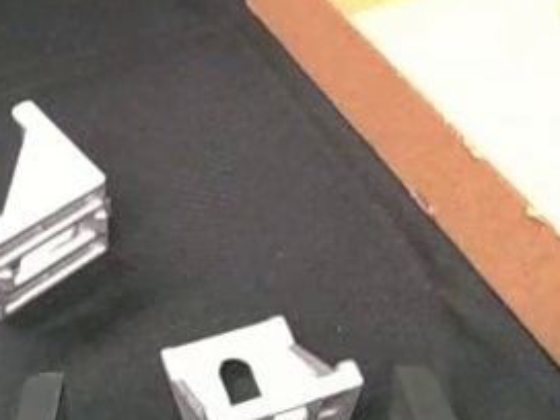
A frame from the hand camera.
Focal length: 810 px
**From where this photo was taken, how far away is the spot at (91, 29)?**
Roughly 30.8 cm.

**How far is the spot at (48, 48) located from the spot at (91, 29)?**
Roughly 1.9 cm.

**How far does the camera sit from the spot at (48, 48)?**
Roughly 29.9 cm.

